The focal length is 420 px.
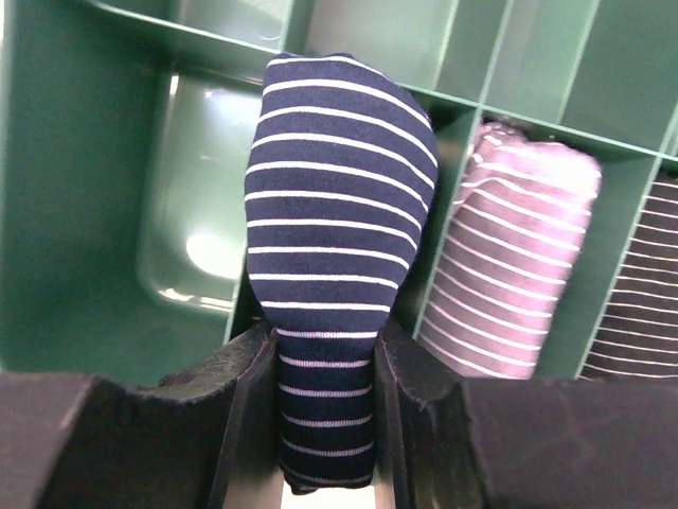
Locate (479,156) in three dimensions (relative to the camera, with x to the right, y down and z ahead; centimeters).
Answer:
(4.3, -3.1, 13.4)

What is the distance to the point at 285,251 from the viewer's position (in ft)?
0.32

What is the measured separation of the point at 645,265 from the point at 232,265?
16.7 centimetres

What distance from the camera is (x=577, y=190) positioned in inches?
5.33

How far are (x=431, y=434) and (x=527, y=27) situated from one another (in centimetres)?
19.3

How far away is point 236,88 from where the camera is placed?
0.18m

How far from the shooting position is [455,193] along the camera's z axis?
0.13 metres

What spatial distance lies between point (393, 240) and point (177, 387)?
0.06 meters

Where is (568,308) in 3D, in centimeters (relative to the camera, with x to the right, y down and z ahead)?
(8.2, 2.1, 15.4)

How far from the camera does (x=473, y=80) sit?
133 millimetres

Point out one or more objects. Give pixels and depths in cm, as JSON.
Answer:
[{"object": "underwear", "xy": [339, 211], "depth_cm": 9.8}, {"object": "green divided tray", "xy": [65, 159], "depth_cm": 12.3}, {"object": "pink striped roll", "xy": [519, 255], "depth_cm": 14.1}, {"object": "dark striped roll", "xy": [641, 286], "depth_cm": 14.6}]

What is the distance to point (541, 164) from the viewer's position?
0.13m

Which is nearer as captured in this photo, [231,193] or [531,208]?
[531,208]

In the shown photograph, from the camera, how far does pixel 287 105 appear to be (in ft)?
0.33

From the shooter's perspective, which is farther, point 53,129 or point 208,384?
point 53,129

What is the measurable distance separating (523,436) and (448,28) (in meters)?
0.18

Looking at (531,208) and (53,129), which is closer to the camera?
(53,129)

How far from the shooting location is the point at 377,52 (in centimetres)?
17.8
